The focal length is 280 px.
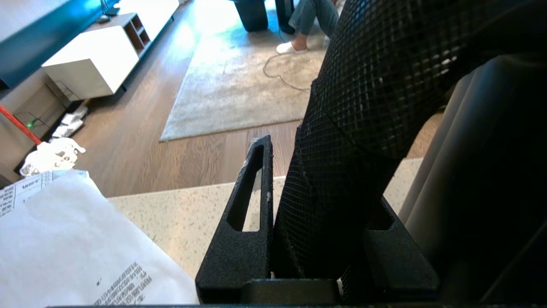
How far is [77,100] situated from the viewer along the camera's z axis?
7.452 ft

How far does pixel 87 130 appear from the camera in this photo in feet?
6.84

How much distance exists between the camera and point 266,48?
2419 millimetres

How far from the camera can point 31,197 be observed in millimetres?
344

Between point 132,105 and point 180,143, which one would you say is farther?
point 132,105

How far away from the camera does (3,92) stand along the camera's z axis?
5.978ft

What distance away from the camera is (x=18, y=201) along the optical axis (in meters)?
0.34

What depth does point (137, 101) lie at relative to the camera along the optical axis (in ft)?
7.35

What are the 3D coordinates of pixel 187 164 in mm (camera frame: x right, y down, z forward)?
(-502, 34, 1615)

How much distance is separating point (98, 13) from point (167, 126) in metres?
1.75

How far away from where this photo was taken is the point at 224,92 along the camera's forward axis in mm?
2059

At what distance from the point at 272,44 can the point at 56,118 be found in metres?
1.84

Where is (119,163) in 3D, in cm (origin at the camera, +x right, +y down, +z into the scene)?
(-97.5, 3.4, 173.7)

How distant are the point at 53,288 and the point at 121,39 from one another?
2596mm

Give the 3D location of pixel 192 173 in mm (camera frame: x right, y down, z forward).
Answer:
(-456, 83, 1552)

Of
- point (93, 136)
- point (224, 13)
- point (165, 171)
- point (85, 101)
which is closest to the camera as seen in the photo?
point (165, 171)

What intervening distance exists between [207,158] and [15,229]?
1.30 meters

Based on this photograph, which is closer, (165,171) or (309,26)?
(165,171)

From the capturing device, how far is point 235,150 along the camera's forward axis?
1.60m

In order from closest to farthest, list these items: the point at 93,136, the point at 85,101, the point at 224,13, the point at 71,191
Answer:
the point at 71,191 → the point at 93,136 → the point at 85,101 → the point at 224,13

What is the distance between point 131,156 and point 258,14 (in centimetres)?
174.2

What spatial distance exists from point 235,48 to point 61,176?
7.931ft

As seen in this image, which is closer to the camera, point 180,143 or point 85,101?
point 180,143
